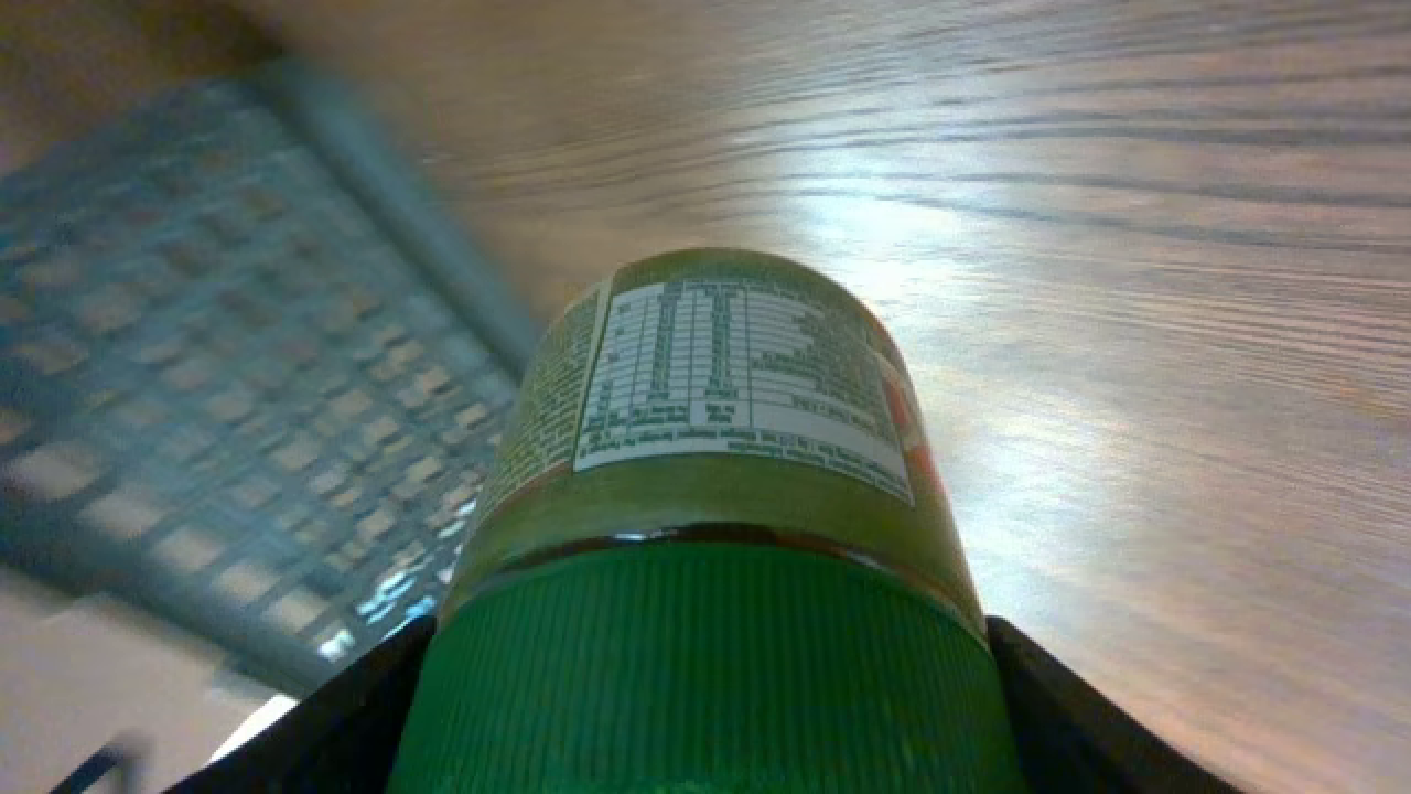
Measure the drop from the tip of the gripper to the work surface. approximately 5 inches
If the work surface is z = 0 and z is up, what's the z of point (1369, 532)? approximately 0 inches
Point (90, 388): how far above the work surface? approximately 8 inches
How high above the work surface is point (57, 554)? approximately 11 inches
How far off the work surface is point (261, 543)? approximately 9 inches
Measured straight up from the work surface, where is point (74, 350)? approximately 8 inches
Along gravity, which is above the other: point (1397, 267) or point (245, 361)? point (245, 361)
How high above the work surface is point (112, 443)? approximately 9 inches
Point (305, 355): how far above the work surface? approximately 5 inches
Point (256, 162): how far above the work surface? approximately 3 inches
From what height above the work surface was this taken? approximately 5 inches
